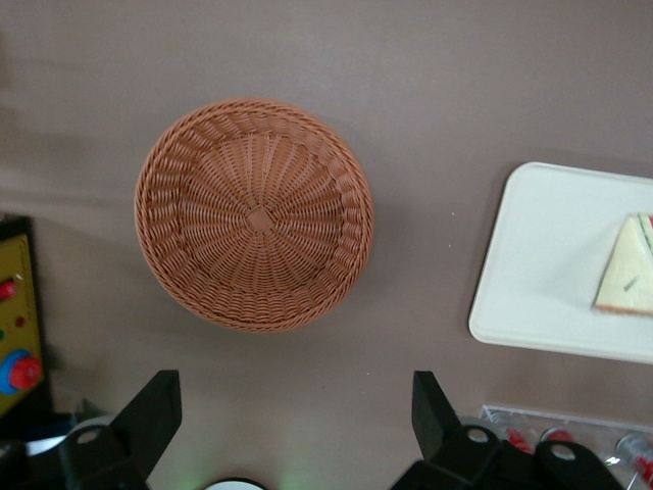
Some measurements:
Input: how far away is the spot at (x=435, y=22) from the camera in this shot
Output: Roughly 18.5 inches.
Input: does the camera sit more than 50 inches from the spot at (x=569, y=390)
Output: No.
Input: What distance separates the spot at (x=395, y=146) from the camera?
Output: 20.1 inches from the camera.
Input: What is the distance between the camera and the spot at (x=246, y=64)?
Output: I'd estimate 19.0 inches.
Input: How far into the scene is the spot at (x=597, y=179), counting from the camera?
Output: Maybe 20.6 inches.
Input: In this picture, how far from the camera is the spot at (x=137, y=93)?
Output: 19.3 inches.
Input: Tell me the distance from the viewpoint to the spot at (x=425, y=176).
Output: Approximately 20.6 inches.
